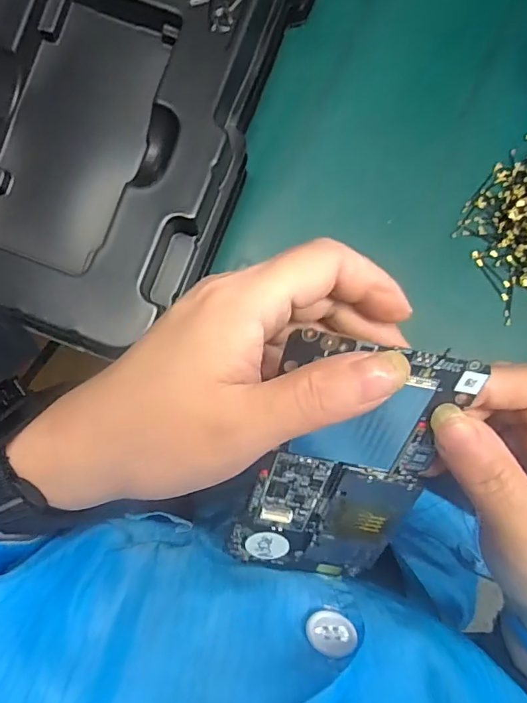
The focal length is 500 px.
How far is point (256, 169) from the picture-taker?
0.30 meters

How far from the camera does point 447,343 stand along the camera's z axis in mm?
306

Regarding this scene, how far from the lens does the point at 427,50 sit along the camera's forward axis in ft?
1.03

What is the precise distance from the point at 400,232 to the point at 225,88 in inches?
4.80

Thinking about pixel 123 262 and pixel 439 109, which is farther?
pixel 439 109

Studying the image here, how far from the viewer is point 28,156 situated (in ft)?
0.86

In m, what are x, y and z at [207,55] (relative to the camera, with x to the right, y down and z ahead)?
(-0.029, -0.135, 0.253)

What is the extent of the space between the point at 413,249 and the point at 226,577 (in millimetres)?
209

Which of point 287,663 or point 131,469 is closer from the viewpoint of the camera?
point 131,469

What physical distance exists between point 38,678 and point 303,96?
1.020ft

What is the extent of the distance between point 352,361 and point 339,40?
24.1cm

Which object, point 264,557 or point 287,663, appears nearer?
point 287,663

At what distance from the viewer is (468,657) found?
0.688 feet

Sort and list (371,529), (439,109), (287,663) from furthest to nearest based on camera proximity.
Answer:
(439,109) → (371,529) → (287,663)

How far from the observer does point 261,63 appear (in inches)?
11.04

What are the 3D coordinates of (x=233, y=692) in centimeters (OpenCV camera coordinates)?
(-1.1, 11.8, 15.9)

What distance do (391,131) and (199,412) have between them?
233 millimetres

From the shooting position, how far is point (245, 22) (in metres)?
0.26

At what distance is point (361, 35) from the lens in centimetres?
31.2

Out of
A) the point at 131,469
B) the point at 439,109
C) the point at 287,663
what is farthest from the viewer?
the point at 439,109

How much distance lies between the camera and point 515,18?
0.32m

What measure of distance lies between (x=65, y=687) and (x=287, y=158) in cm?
28.0

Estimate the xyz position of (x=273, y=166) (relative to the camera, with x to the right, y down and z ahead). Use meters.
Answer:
(0.002, -0.102, 0.303)
